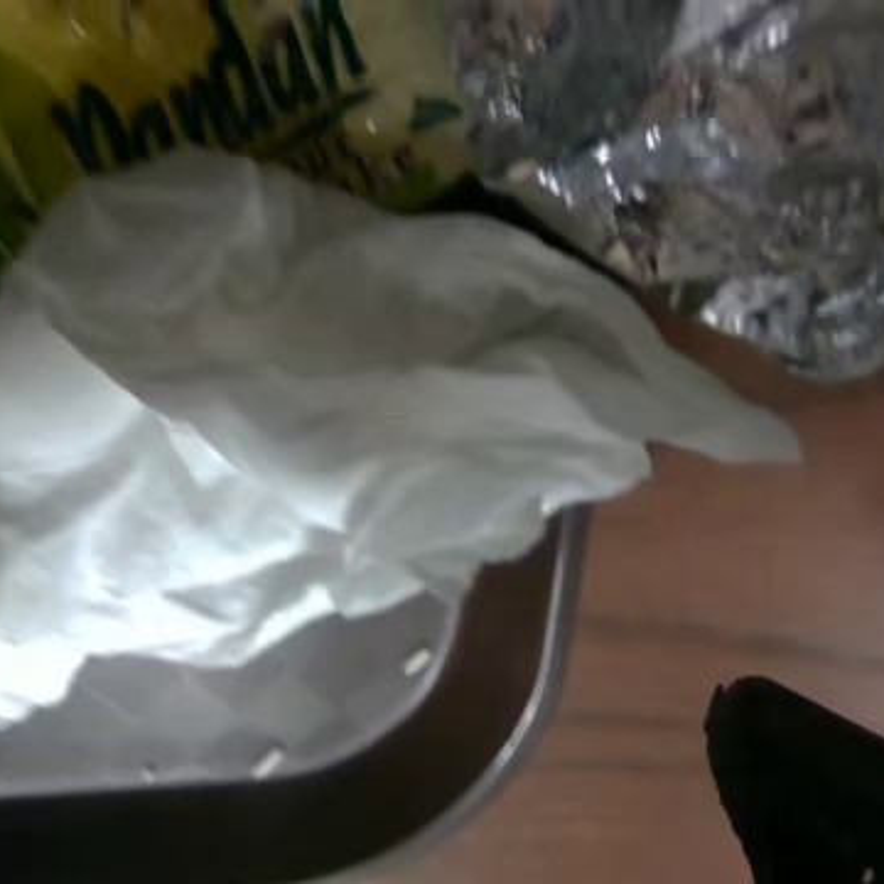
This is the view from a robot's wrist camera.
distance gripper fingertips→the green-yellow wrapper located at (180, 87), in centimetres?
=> Distance is 7.8 cm.
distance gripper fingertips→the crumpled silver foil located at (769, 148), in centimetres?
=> Distance is 8.5 cm.
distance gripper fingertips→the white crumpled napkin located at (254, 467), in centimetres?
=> Distance is 3.2 cm.
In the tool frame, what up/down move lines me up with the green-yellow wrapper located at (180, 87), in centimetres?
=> The TCP, moving up or down in the gripper frame to center on the green-yellow wrapper located at (180, 87), needs to go 6.9 cm up.
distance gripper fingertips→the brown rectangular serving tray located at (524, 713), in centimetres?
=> Distance is 6.0 cm.
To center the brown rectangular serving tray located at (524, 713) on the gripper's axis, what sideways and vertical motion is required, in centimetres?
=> Shift 3.5 cm right and 3.3 cm down.
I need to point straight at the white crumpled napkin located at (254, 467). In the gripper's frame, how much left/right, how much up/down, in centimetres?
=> The gripper should go 0.9 cm left and 2.6 cm up.
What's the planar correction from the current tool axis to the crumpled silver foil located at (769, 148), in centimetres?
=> The alignment correction needed for the crumpled silver foil located at (769, 148) in the gripper's own frame is 5.1 cm right and 6.3 cm up.
